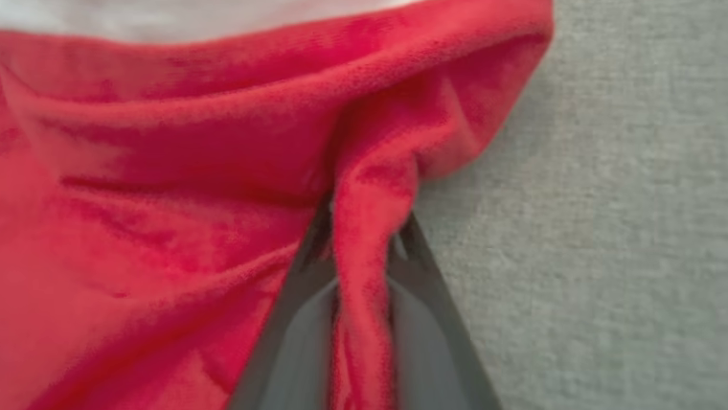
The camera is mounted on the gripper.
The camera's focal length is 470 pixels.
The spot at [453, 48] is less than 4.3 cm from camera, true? nope
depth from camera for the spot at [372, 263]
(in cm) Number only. 8.0
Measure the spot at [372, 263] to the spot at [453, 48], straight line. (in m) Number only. 0.040
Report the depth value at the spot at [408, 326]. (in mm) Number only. 72
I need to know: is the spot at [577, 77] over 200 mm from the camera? nope
